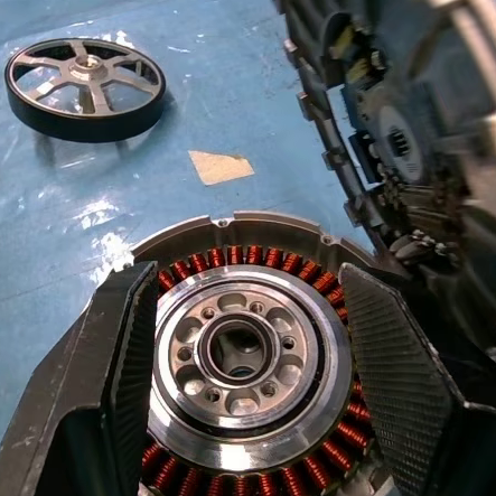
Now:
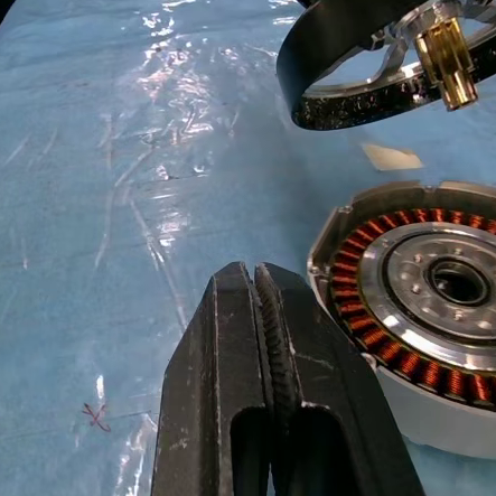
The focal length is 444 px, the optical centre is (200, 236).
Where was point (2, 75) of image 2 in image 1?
out of view
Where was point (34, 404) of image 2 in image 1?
out of view
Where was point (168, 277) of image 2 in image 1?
out of view
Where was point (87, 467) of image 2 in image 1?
out of view
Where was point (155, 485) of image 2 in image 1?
on the gripper
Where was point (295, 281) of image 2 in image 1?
on the gripper
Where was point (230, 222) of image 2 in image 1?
[37, 278]
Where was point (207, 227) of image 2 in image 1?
[11, 289]
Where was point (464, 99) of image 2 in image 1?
moved
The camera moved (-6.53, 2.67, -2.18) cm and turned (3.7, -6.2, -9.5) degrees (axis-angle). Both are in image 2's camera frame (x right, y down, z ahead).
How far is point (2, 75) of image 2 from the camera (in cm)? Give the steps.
Same point in image 1: out of view, so can't triangulate
Depth by eye ≈ 36.8 cm
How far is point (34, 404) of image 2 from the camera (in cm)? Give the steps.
Same point in image 1: out of view, so can't triangulate
Depth by eye ≈ 15.9 cm
